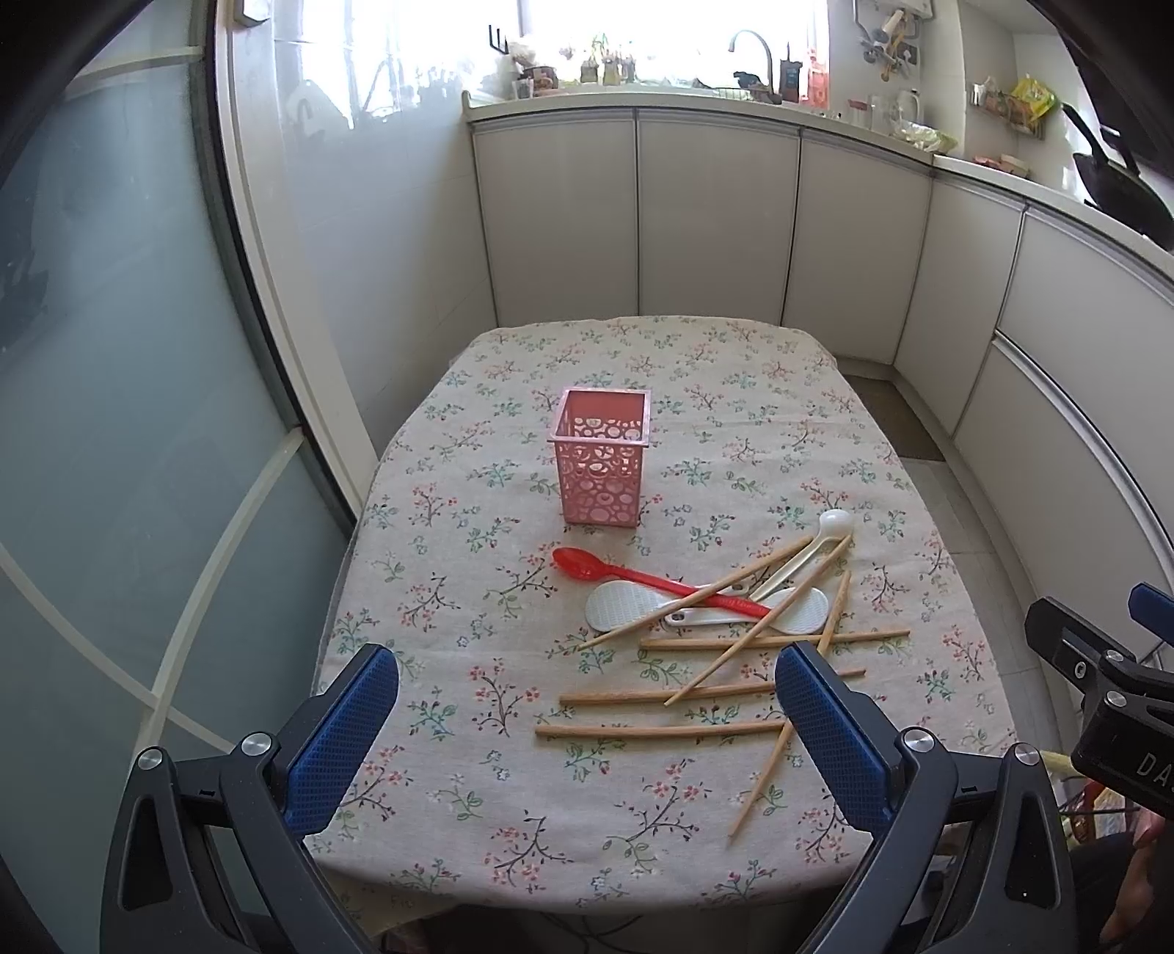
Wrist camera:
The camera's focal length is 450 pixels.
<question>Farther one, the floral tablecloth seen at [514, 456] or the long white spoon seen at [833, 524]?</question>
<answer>The floral tablecloth</answer>
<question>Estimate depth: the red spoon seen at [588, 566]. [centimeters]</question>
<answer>37.8 cm</answer>
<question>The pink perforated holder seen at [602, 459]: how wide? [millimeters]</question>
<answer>72 mm</answer>
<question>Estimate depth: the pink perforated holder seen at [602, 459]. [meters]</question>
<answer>0.361 m</answer>
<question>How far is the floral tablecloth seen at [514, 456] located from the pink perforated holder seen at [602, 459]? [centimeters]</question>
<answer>16.1 cm</answer>
